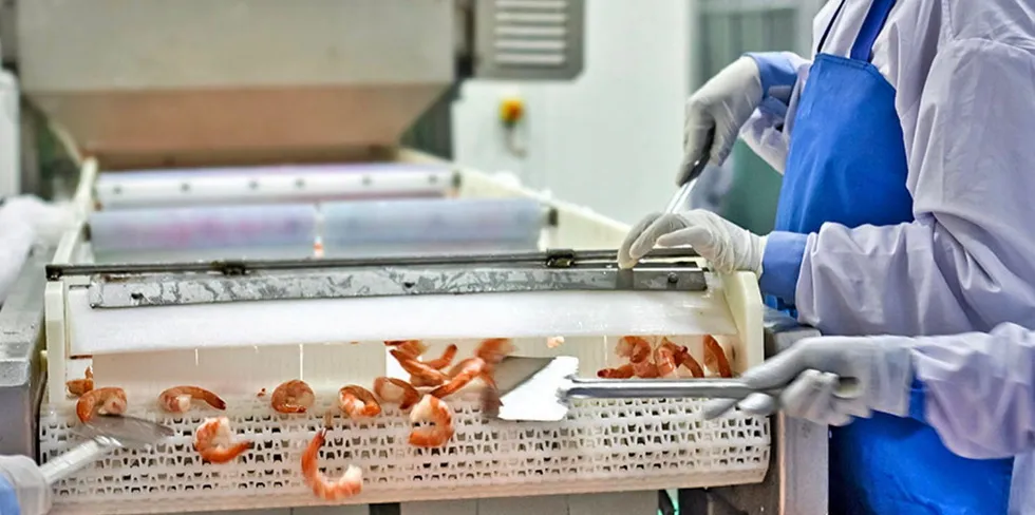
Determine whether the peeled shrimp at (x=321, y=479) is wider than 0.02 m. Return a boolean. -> True
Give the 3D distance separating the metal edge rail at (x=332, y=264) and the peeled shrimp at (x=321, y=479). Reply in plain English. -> They're about 0.27 m apart.
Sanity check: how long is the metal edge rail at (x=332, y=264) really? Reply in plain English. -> I'd say 0.68 m.
